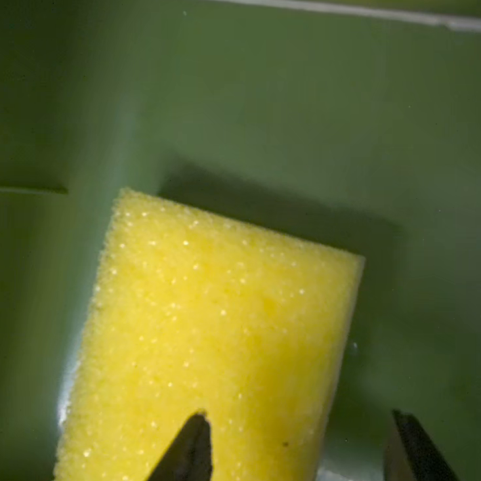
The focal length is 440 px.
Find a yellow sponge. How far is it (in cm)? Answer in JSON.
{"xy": [223, 302], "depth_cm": 11.4}
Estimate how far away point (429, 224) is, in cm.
12.0
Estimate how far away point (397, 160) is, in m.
0.123
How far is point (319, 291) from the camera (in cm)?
11.2
